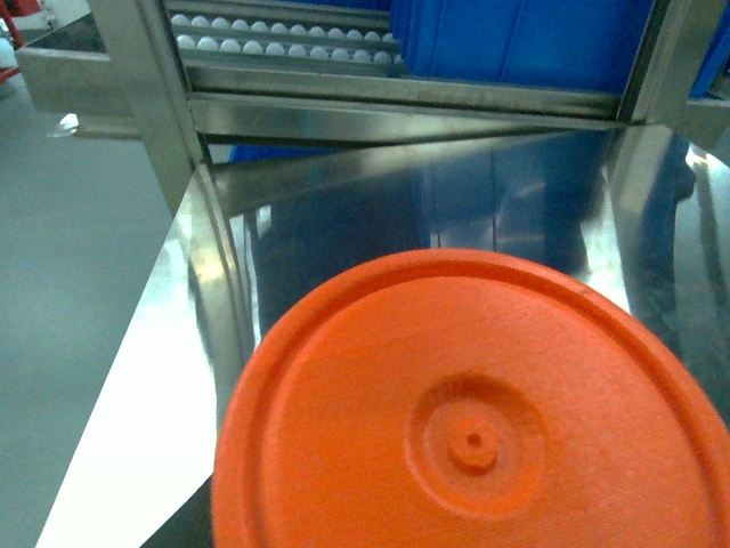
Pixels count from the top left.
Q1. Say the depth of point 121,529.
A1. Looks like 24.2 cm.

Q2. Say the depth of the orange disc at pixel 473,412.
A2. Looks like 7.9 cm.

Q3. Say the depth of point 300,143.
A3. Looks like 59.9 cm.

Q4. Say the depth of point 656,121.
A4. Looks like 61.2 cm.

